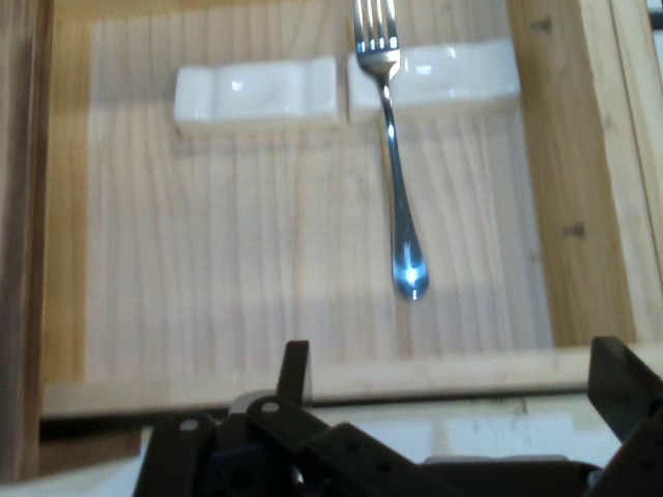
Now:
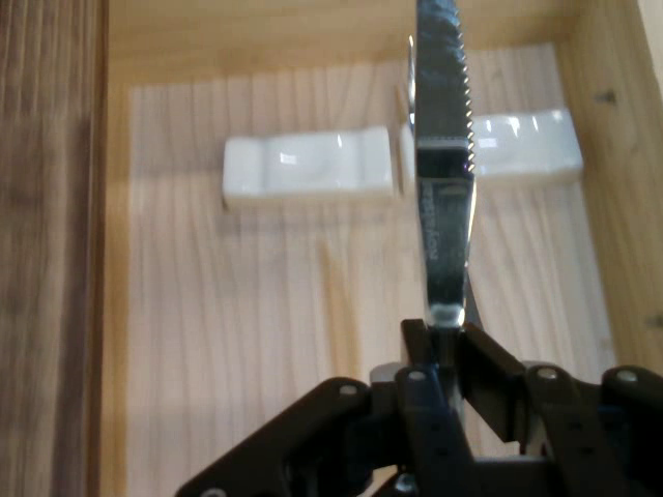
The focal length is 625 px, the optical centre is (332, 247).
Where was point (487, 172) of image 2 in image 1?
[427, 97]
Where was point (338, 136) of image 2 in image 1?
[288, 65]
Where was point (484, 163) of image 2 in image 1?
[426, 89]
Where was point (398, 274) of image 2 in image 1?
[342, 196]
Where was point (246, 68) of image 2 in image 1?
[202, 0]
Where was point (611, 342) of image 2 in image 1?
[540, 258]
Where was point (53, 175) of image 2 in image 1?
out of view
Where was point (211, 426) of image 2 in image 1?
[162, 334]
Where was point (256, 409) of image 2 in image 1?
[204, 319]
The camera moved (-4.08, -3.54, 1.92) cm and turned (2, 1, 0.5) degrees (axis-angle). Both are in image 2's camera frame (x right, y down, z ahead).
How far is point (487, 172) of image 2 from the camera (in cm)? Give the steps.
Match in image 1: (427, 97)
Lens distortion: small
Without the rotation = (427, 97) rotated by (-2, -1, -0.5) degrees = (414, 119)
Shift in x = 414 - 487 = -73 px
Pixels from centre = 414 - 332 = 82 px
Depth = (focal length × move right - pixels from centre × move ahead) / shift = (625 × (-4.08) - 82 × 1.92) / (-73) = (-2550 - 157.44) / (-73) = -2707.44 / (-73) = 37.1 cm
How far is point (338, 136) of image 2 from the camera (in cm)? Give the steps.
Match in image 1: (288, 65)
Lens distortion: small
Without the rotation = (288, 65) rotated by (-2, -1, -0.5) degrees = (276, 89)
Shift in x = 276 - 338 = -62 px
Pixels from centre = 276 - 332 = -56 px
Depth = (focal length × move right - pixels from centre × move ahead) / shift = (625 × (-4.08) - (-56) × 1.92) / (-62) = (-2550 - (-107.52)) / (-62) = -2442.48 / (-62) = 39.4 cm
